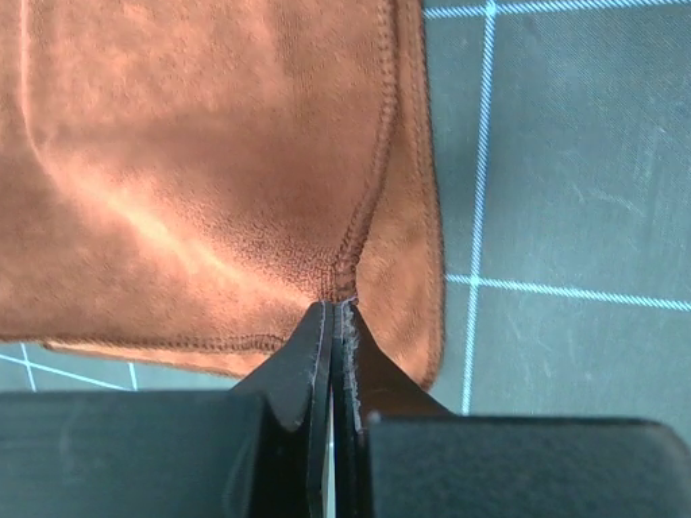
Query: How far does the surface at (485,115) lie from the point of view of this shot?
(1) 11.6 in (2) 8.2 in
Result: (2)
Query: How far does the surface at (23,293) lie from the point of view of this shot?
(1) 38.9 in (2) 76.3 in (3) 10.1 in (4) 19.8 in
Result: (3)
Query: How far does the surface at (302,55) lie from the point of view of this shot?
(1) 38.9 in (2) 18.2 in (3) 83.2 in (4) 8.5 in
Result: (4)
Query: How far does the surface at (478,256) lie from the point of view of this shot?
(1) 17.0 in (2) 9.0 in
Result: (2)
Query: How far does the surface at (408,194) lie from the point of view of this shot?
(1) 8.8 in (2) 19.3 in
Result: (1)
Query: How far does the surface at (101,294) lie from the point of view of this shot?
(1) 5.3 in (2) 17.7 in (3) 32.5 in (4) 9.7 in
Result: (4)
